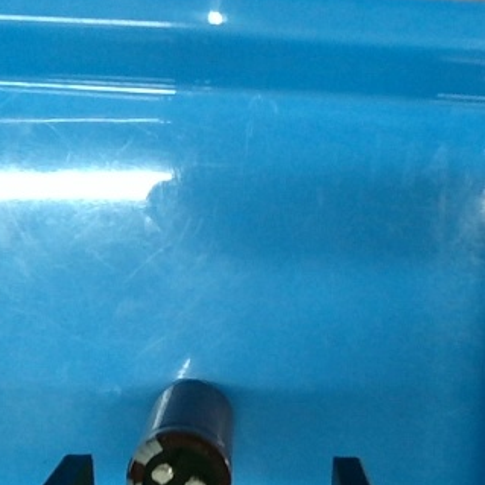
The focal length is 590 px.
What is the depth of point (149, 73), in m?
0.191
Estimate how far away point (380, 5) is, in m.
0.165
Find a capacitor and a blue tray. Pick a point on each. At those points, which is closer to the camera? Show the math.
Capacitor: at (180, 461), depth: about 16.5 cm
Blue tray: at (52, 198), depth: about 20.2 cm
Depths: 16.5 < 20.2
Answer: capacitor
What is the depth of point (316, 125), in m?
0.199
